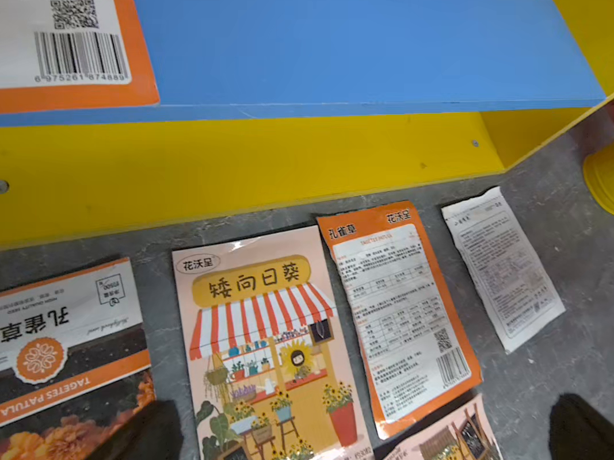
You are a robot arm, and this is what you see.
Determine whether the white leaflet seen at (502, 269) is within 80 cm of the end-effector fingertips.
Yes.

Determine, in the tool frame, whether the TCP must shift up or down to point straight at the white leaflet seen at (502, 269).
Down.

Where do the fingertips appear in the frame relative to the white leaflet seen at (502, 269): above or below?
Below.

